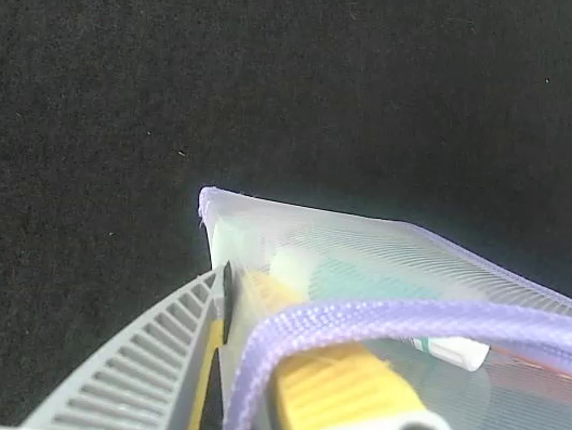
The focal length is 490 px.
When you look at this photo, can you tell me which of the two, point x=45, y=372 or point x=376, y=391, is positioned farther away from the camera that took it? point x=45, y=372
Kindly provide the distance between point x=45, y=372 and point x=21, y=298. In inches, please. 1.6
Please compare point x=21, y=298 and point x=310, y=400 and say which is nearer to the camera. point x=310, y=400
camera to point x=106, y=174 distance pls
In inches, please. 10.5
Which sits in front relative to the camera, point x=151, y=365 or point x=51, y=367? point x=151, y=365
